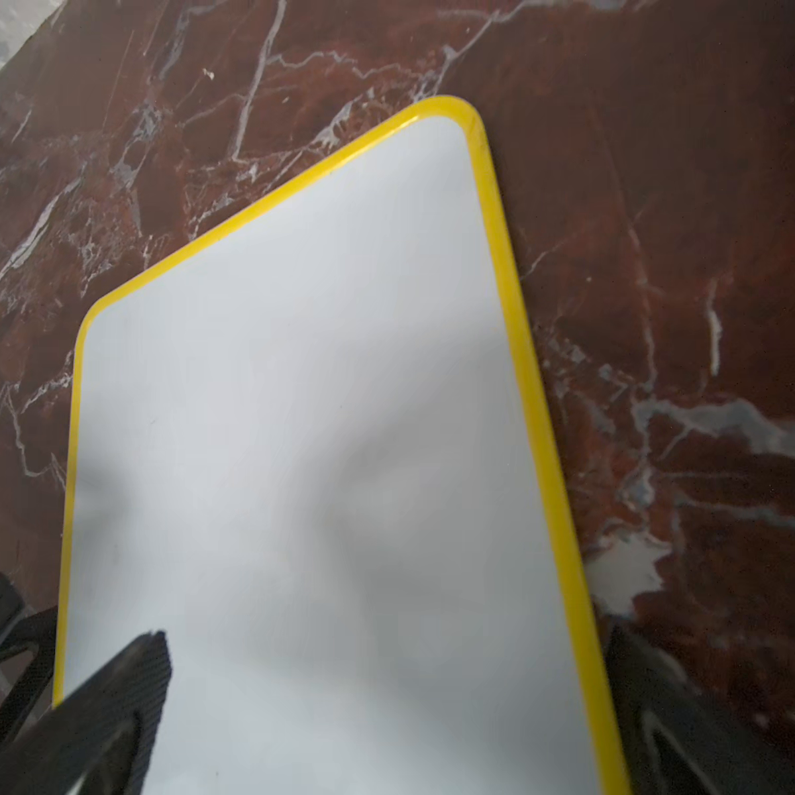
the whiteboard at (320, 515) from gripper fingertips ... 50 millimeters
